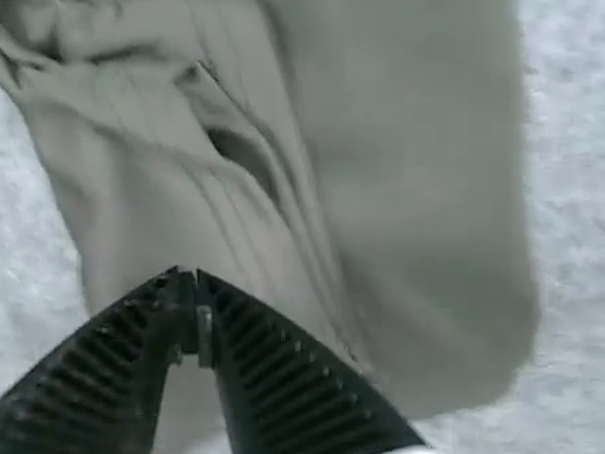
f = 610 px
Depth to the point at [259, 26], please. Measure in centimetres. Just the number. 16.2
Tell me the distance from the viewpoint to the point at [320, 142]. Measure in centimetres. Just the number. 18.1
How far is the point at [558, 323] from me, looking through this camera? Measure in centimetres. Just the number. 22.1
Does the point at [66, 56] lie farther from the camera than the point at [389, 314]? No
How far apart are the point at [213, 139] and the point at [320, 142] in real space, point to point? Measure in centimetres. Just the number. 3.2
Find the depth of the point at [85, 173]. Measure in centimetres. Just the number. 16.9
